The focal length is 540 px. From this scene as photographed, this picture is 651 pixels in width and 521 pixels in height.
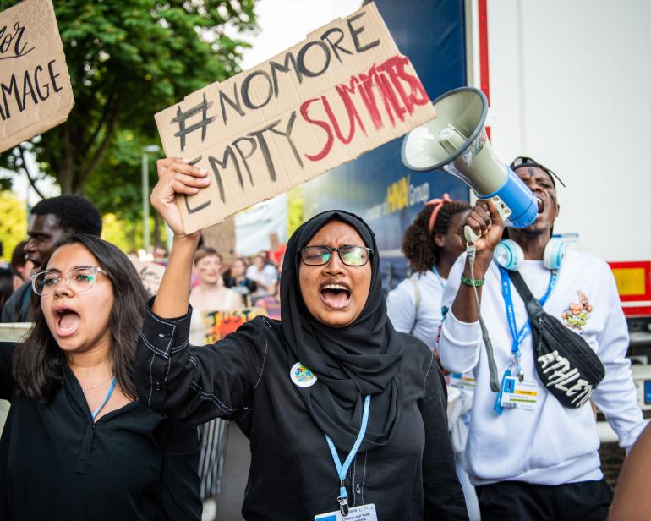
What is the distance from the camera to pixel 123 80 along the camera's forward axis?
39.2 ft

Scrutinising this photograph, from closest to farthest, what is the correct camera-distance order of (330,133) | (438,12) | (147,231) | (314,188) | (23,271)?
(330,133) → (438,12) → (23,271) → (314,188) → (147,231)

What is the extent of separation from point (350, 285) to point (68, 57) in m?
11.0

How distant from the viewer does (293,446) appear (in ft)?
5.43

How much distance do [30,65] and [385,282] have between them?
4858 mm

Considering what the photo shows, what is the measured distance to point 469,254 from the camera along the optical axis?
7.04 feet

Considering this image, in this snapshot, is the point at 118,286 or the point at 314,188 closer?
the point at 118,286

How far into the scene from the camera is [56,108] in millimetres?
1805

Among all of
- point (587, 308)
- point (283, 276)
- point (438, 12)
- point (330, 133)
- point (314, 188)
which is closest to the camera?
point (330, 133)

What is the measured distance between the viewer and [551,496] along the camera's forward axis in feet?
7.26

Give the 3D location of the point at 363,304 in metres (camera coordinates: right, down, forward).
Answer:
(0.14, 0.15, 1.92)

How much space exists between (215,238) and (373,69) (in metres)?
12.1

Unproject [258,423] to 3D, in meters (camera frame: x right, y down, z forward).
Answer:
(-0.21, 0.51, 1.72)

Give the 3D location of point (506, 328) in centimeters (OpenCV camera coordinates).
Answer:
(77, 29, 231)

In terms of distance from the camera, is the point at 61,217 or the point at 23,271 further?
the point at 23,271

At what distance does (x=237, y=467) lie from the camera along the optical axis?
16.3 feet

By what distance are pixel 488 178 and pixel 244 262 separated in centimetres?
1324

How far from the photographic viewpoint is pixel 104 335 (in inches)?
81.1

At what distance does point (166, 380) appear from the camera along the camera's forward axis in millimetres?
1458

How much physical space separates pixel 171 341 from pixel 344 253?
27.5 inches

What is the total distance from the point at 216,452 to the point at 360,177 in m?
4.16

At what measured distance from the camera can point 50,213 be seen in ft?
10.2

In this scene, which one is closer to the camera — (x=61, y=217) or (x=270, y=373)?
(x=270, y=373)
